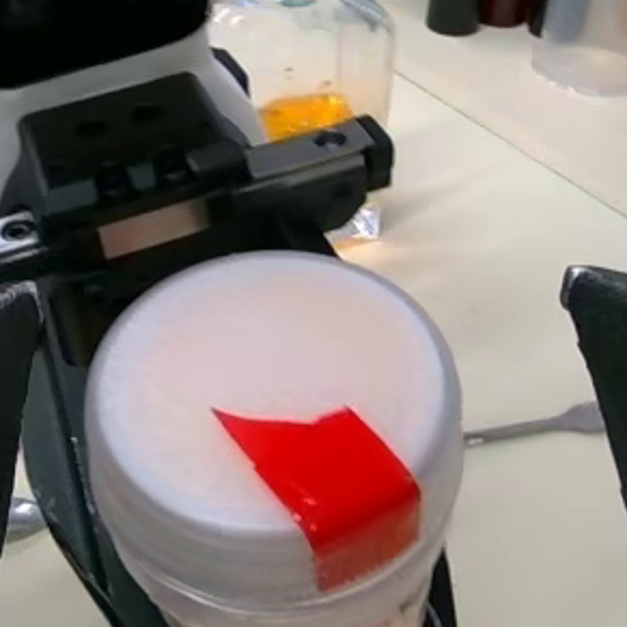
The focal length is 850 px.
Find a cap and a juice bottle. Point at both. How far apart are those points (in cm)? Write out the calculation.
Cap: at (287, 343), depth: about 9.2 cm
Juice bottle: at (507, 1), depth: about 57.0 cm
Gap in the image plane: about 25.4 cm
Depth gap = 57.0 - 9.2 = 47.8 cm
Distance = sqrt(gap in the image plane^2 + depth gap^2) = sqrt(25.4^2 + 47.8^2) = 54.1 cm
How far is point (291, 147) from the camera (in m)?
0.15
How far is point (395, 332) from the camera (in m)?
0.09
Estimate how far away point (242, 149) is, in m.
0.14
